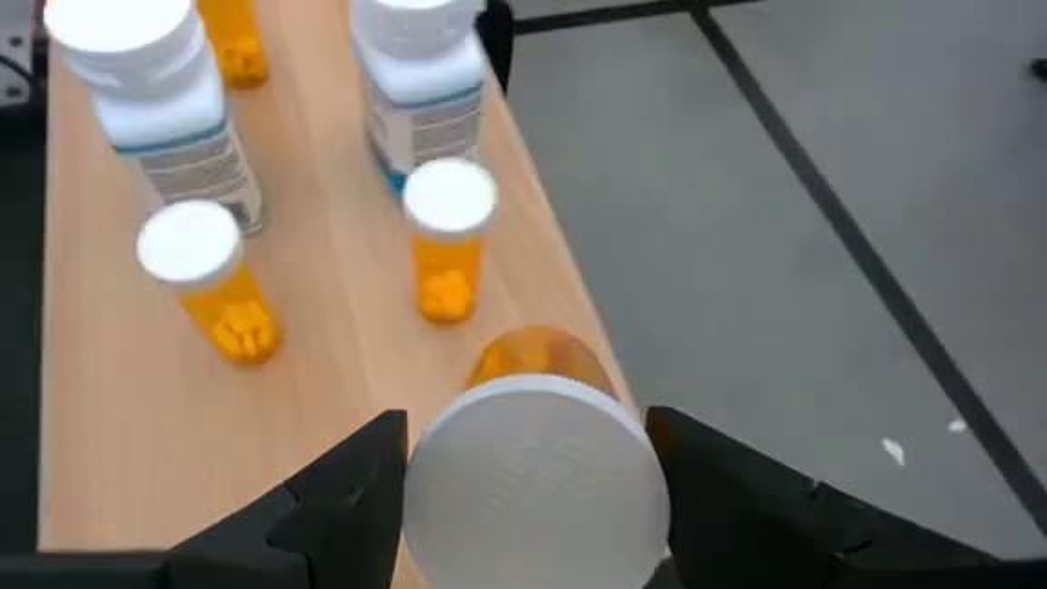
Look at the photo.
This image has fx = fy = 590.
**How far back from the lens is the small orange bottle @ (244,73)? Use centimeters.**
About 25.6 centimeters

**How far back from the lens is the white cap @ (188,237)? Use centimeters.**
About 15.6 centimeters

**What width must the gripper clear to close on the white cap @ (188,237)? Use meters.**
About 0.027 meters

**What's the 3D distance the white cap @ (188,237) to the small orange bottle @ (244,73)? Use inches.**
About 5.3 inches

